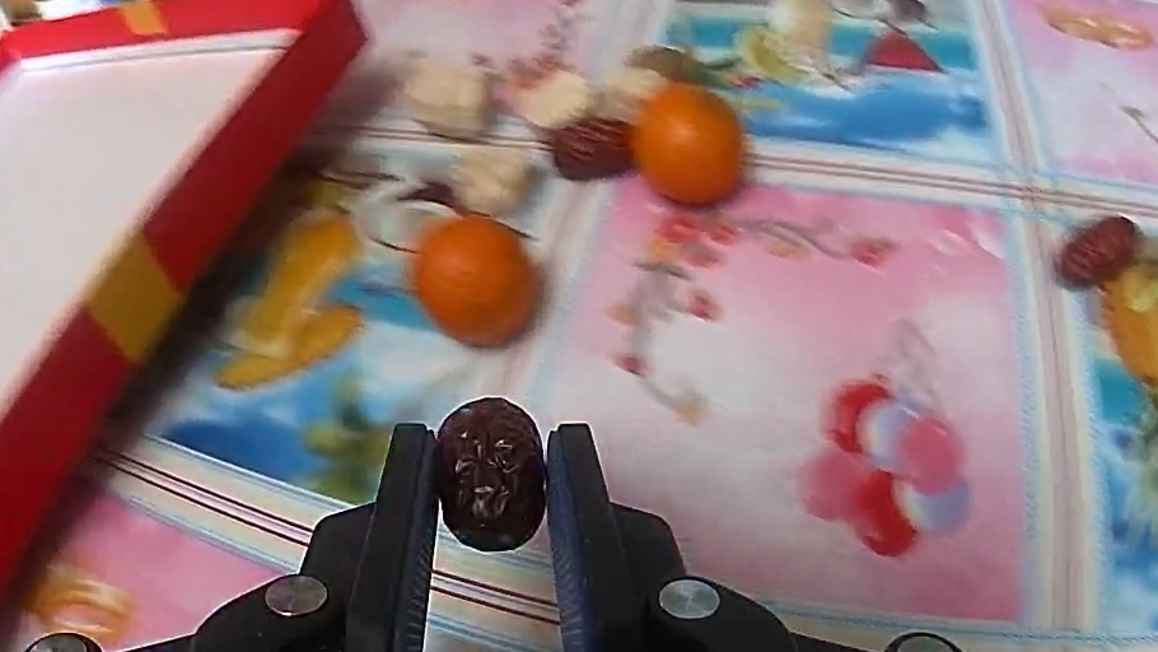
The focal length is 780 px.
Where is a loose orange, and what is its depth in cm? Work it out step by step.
Position in the image: (472, 279)
Edge pixels: (412, 248), (540, 312)
Span in pixels = sqrt((540 - 412)^2 + (312 - 248)^2) = 143 px
Real span: about 3.7 cm
Depth = focal length * real span / span in pixels = 780 * 3.7 / 143 = 20.2 cm
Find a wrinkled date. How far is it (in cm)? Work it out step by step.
Position in the image: (486, 470)
Edge pixels: (491, 397), (491, 552)
Span in pixels = 552 - 397 = 155 px
Real span: about 2.5 cm
Depth = focal length * real span / span in pixels = 780 * 2.5 / 155 = 12.6 cm
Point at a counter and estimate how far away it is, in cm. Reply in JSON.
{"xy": [1129, 59], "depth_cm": 22.8}
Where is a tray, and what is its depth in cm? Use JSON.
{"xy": [186, 210], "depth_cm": 20.8}
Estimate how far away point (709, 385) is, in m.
0.185
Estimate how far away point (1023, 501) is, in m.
0.141
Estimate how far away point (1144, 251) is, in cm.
17.4
